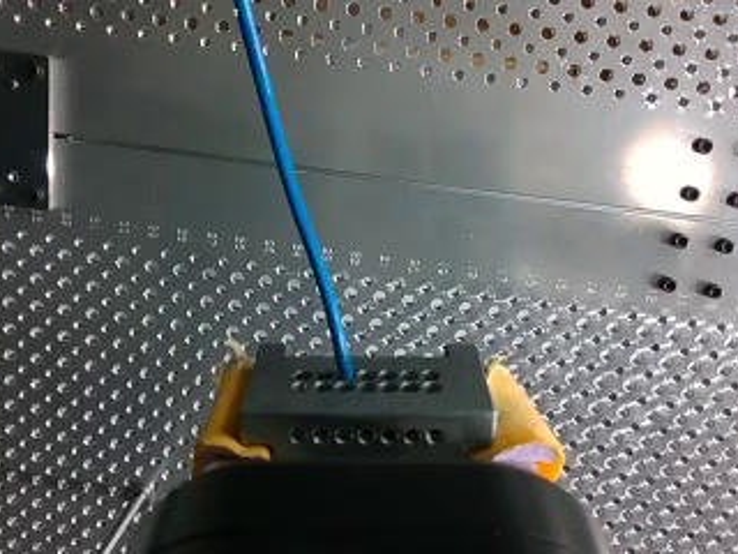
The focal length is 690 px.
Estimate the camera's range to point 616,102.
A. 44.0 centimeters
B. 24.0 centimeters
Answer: A
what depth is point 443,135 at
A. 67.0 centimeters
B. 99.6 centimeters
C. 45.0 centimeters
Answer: C
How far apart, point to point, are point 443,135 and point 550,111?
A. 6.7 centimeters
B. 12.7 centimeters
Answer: A
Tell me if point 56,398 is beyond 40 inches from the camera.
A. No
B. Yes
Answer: A
